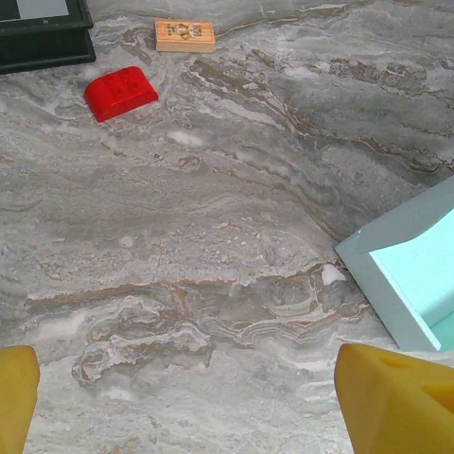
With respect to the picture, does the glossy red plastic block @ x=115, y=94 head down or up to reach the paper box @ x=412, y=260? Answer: down
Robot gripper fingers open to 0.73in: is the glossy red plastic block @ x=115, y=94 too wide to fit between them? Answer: yes
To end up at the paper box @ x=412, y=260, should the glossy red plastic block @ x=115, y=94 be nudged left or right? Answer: right
